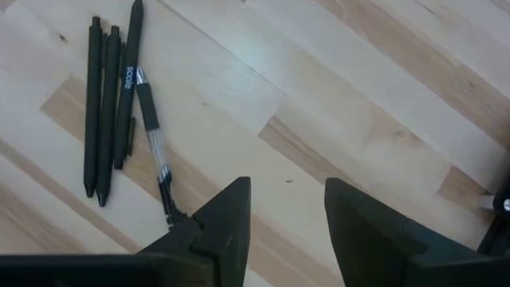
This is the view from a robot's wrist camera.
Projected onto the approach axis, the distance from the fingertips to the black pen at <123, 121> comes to 15 cm.
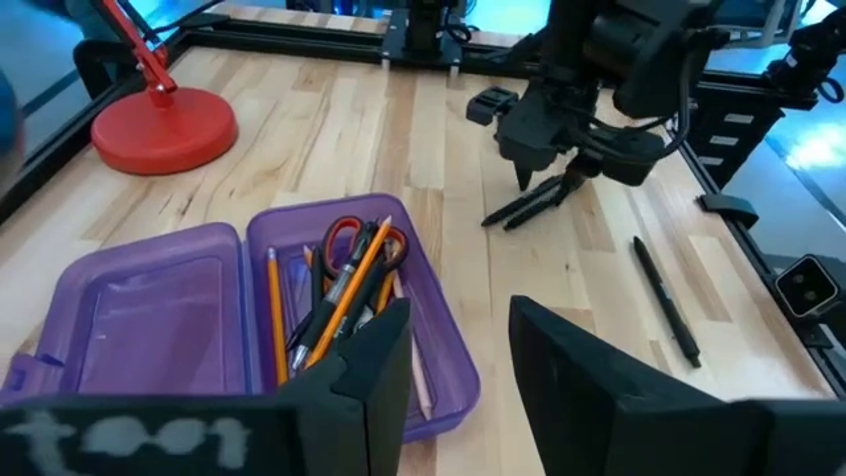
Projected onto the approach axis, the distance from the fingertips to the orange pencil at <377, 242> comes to 24 cm.
